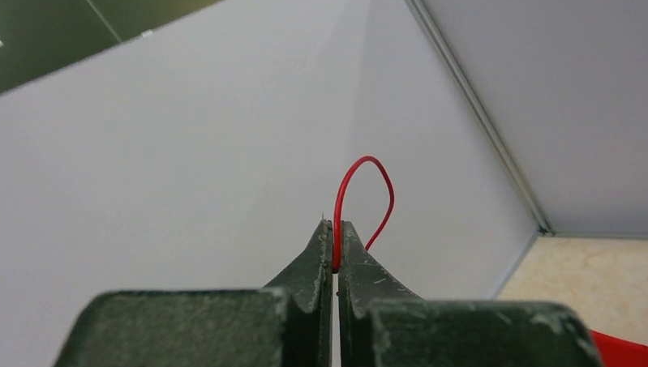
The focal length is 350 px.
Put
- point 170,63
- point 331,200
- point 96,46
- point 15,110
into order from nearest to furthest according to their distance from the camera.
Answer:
point 15,110 < point 170,63 < point 331,200 < point 96,46

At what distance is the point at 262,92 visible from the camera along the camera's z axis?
28.07 inches

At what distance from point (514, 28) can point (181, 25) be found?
711 mm

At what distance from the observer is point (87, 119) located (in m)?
0.582

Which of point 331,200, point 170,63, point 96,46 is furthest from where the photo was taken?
point 96,46

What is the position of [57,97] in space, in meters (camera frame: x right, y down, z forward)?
(-0.425, -0.137, 0.570)

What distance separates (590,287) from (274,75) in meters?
0.825

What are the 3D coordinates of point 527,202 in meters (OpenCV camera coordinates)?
(0.603, 0.058, 1.011)

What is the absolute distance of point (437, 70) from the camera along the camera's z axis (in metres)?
0.924

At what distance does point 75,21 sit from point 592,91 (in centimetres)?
236.4

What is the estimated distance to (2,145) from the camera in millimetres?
533

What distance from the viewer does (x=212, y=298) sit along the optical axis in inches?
1.35

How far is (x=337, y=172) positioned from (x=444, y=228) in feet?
1.071

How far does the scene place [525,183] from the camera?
3.248ft

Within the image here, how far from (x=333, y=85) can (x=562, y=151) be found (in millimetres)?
603

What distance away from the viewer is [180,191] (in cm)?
62.9

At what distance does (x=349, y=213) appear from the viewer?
0.767m

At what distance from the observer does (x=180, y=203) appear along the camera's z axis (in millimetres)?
627

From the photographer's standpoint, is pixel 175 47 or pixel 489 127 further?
pixel 489 127

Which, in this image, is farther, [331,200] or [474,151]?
[474,151]

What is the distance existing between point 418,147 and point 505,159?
0.302 meters

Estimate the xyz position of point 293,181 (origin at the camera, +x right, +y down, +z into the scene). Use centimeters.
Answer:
(-6.2, -0.5, 72.0)

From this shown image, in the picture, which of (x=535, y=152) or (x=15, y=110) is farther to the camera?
(x=535, y=152)
